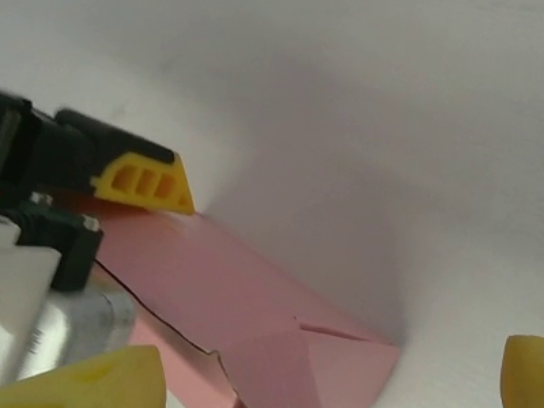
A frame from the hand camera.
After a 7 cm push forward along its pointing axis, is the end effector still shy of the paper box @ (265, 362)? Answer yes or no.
No.
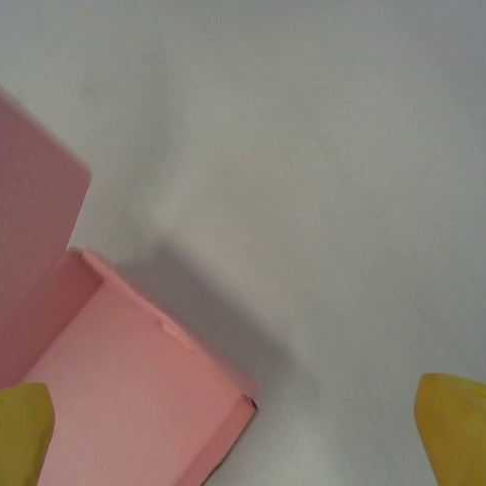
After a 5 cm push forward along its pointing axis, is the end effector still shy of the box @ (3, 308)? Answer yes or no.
Yes.
